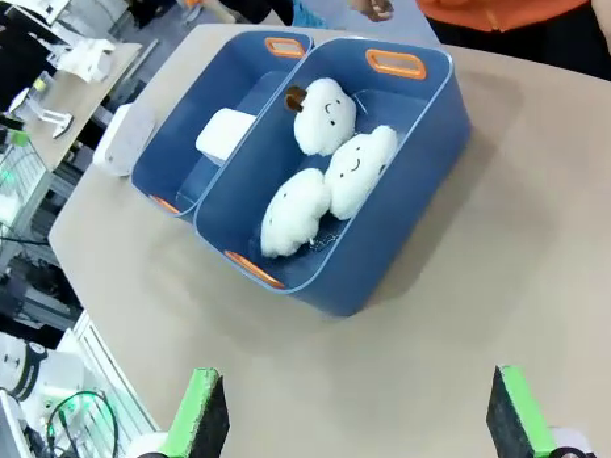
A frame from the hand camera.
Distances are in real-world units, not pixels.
**Question:** How far are the spot at pixel (271,243) and the spot at pixel (431,160) from each other?
**Answer:** approximately 18.7 cm

**Question:** Tell me the distance from the camera to the spot at pixel (230,280).
**Answer:** approximately 57.8 cm

**Question:** the depth at the spot at pixel (358,391)?
**Answer:** approximately 41.8 cm

**Question:** Looking at this photo, would you say the spot at pixel (20,354) is nearer to the camera than the spot at pixel (271,243)? (yes/no)
**Answer:** no

**Question:** The spot at pixel (358,391) from the spot at pixel (230,280), distance?
**Answer:** approximately 23.0 cm

**Question:** I want to know how far the spot at pixel (258,99) is from the camera.
**Answer:** approximately 71.5 cm

